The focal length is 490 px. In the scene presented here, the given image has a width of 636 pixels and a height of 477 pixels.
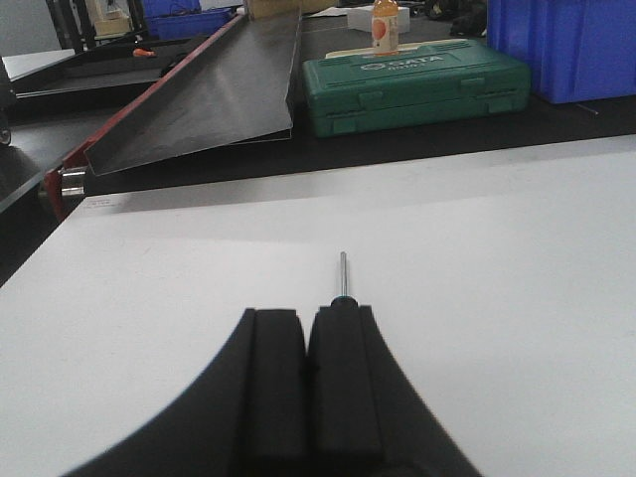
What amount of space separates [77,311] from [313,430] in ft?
1.612

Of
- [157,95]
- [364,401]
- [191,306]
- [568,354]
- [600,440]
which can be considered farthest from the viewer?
[157,95]

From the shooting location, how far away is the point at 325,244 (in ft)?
1.852

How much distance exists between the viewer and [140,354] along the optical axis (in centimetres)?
43.4

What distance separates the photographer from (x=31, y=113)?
163.1cm

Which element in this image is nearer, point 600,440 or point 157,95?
point 600,440

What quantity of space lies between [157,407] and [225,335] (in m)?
0.085

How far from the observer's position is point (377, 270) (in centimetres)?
50.6

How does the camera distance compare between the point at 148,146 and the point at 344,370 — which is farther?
the point at 148,146

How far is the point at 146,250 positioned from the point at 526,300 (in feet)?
1.391

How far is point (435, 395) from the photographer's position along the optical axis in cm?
35.7

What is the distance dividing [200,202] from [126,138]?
224 mm

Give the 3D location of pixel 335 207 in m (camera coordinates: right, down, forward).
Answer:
(0.037, -0.013, 0.647)

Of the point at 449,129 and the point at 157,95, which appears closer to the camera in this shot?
the point at 449,129

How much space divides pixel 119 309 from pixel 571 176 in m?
0.574

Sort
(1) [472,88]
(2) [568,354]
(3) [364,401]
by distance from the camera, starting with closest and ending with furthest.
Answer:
(3) [364,401] < (2) [568,354] < (1) [472,88]

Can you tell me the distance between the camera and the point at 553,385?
354mm

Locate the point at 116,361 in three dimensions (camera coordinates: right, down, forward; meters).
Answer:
(-0.165, 0.125, 0.430)

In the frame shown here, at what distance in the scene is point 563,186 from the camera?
62.7cm

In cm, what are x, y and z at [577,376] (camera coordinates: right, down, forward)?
(19.5, 11.5, 35.9)

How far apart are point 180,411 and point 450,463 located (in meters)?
0.041

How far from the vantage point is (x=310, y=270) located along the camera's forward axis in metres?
0.520

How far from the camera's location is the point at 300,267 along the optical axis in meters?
0.526
